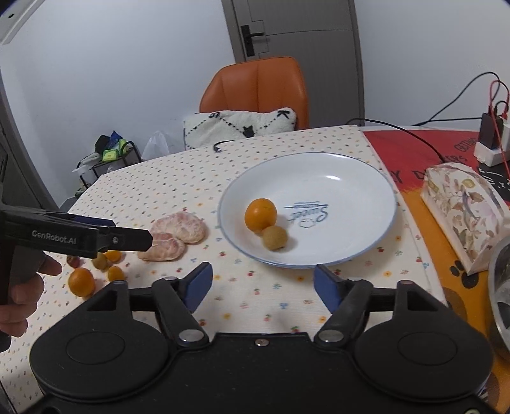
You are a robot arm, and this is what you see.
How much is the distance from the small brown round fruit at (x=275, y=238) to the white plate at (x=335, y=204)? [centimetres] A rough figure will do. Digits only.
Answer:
10
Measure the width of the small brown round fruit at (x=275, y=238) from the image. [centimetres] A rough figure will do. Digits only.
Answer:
3
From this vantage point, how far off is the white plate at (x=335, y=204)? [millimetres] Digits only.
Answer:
295
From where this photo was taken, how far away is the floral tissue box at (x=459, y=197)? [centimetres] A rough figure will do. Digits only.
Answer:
19
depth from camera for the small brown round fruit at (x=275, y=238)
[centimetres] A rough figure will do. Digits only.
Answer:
24
